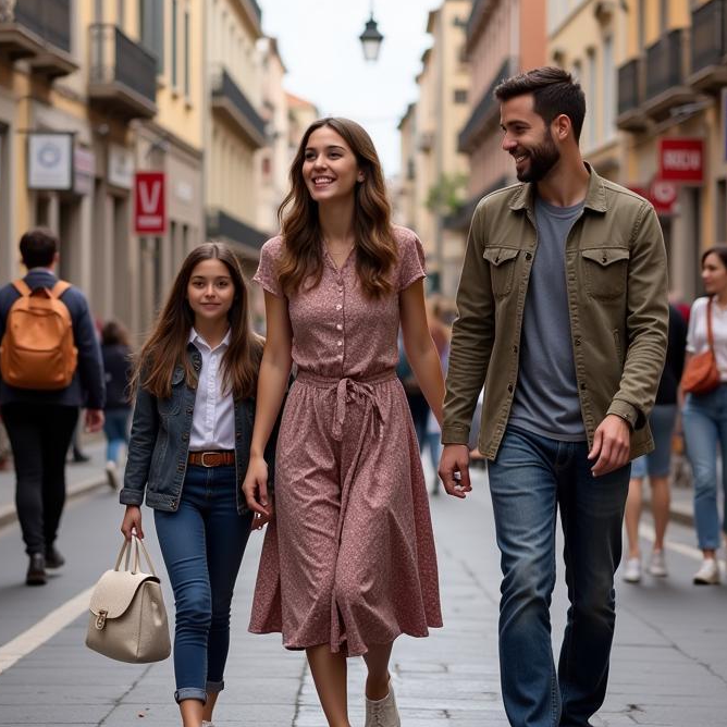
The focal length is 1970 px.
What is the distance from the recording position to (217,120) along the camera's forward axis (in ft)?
163

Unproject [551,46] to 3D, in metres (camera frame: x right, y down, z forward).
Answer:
(4.56, -7.70, 47.58)

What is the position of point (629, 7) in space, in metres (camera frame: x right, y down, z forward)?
(4.78, -6.40, 35.14)

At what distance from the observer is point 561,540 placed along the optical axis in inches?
595

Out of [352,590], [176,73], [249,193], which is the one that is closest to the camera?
[352,590]

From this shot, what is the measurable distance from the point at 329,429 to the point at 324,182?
724 millimetres

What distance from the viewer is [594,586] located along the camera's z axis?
5.71 m

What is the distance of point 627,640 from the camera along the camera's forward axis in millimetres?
9107

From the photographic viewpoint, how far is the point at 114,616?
5.99m

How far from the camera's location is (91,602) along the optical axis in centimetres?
610

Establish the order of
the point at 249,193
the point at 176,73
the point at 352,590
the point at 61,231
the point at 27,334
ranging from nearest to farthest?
the point at 352,590
the point at 27,334
the point at 61,231
the point at 176,73
the point at 249,193

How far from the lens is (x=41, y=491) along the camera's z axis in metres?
11.2

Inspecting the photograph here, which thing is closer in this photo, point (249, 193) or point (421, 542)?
point (421, 542)

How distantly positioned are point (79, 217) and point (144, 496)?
22.7m

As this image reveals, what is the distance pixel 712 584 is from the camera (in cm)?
1134

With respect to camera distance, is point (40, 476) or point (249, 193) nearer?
point (40, 476)

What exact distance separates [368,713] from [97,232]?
2521cm

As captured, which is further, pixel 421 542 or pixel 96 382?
pixel 96 382

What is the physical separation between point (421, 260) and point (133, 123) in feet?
92.3

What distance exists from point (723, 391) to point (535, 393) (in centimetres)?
576

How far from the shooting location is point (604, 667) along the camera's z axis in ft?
18.9

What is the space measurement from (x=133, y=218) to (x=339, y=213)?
25339 mm

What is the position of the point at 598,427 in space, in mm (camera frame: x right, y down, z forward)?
(657, 178, 5521)
